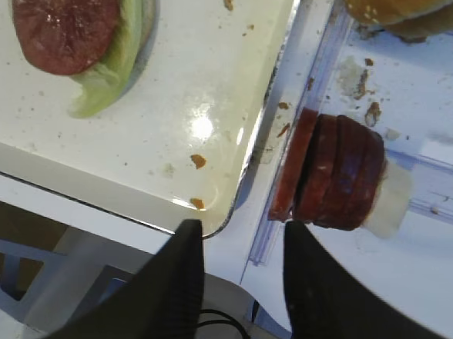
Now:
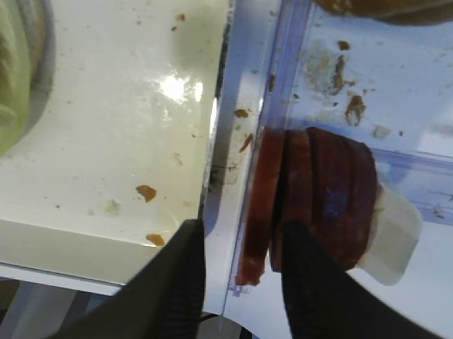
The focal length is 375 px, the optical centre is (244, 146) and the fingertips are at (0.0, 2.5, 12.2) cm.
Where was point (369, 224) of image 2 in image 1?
[375, 188]
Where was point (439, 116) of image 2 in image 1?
[438, 127]
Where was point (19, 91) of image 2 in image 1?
[127, 63]
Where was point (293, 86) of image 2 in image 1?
[326, 89]
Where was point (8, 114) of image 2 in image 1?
[114, 79]
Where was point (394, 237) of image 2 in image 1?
[393, 198]
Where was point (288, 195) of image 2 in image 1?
[317, 151]
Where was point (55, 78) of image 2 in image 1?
[149, 61]
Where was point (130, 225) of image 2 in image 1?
[179, 188]
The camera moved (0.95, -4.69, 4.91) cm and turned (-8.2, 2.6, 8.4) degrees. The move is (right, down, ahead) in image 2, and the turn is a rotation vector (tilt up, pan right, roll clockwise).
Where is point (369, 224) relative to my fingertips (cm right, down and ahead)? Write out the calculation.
Match in image 1: (375, 188)
Lens distortion: small
Without the rotation = (375, 188) rotated by (8.2, -2.6, -8.4) degrees = (357, 116)
Parallax in y = 116 − 224 = -108 px
Pixels from centre = 116 − 146 = -30 px
Depth = (focal length × move down − pixels from centre × move ahead) / parallax = (375 × (-4.69) − (-30) × 4.91) / (-108) = (-1758.75 − (-147.3)) / (-108) = -1611.45 / (-108) = 14.9 cm
Right of the camera = (x − centre x) × depth / focal length = (369 − 244) × 14.9 / 375 = 5.0 cm
Down from the camera = (y − centre y) × depth / focal length = (224 − 146) × 14.9 / 375 = 3.1 cm
Offset = (right, down, depth) − fingertips = (5.0, 3.1, 14.9) − (0.0, 2.5, 12.2) = (5.0, 0.6, 2.7) cm
Between the fingers? no
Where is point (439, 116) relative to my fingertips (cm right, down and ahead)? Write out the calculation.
Match in image 1: (438, 127)
Lens distortion: small
Without the rotation = (438, 127) rotated by (8.2, -2.6, -8.4) degrees = (412, 46)
Parallax in y = 46 − 116 = -70 px
Pixels from centre = 46 − 146 = -100 px
Depth = (focal length × move down − pixels from centre × move ahead) / parallax = (375 × (-4.69) − (-100) × 4.91) / (-70) = (-1758.75 − (-491)) / (-70) = -1267.75 / (-70) = 18.1 cm
Right of the camera = (x − centre x) × depth / focal length = (439 − 244) × 18.1 / 375 = 9.4 cm
Down from the camera = (y − centre y) × depth / focal length = (116 − 146) × 18.1 / 375 = -1.4 cm
Offset = (right, down, depth) − fingertips = (9.4, -1.4, 18.1) − (0.0, 2.5, 12.2) = (9.4, -3.9, 5.9) cm
Between the fingers? no
